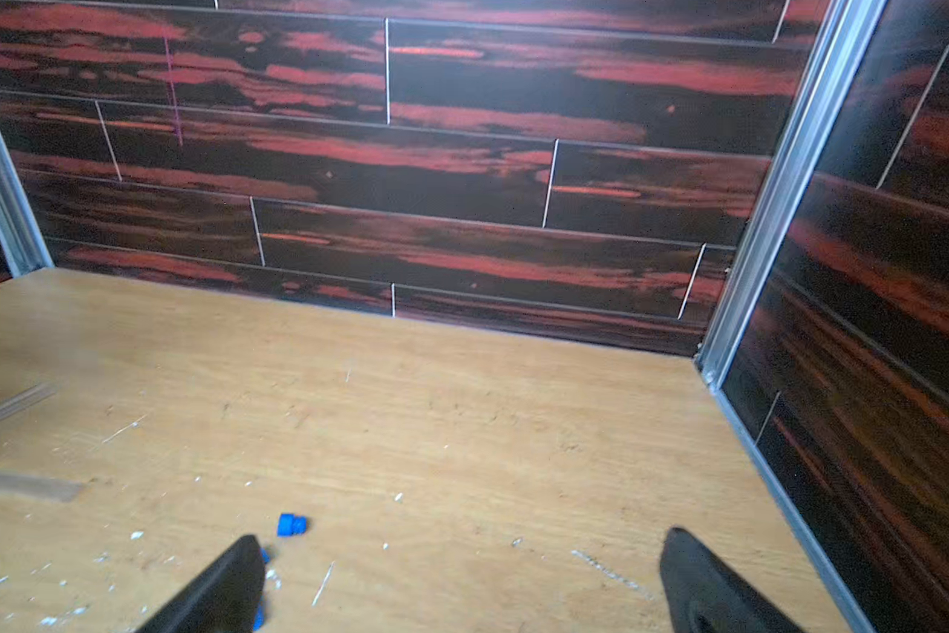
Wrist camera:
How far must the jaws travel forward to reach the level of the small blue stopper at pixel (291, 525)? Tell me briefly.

16.1 centimeters in the pointing direction.

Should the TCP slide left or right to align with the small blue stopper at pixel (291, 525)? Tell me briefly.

Left, as far as I can tell.

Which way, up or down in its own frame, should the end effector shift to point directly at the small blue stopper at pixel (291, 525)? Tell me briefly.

Shift down.

